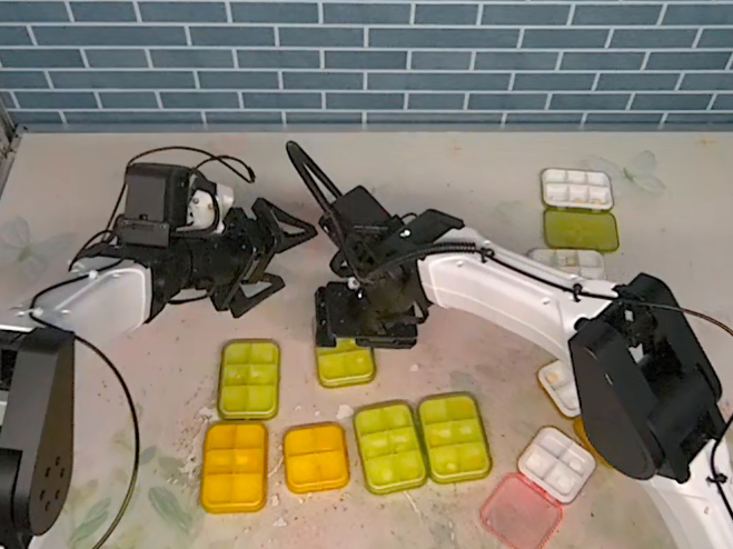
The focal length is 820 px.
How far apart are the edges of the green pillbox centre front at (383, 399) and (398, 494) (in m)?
0.105
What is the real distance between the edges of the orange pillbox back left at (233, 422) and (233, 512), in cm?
9.4
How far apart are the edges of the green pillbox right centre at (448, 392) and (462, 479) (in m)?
0.097
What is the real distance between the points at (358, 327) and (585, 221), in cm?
41.3
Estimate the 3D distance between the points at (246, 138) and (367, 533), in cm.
61.3
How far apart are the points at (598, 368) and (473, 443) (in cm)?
38.0
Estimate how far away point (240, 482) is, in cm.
88.7
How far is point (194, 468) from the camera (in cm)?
90.5
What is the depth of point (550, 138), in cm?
124.0
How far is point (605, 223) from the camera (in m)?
1.123
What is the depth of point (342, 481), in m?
0.887
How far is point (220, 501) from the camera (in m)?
0.870
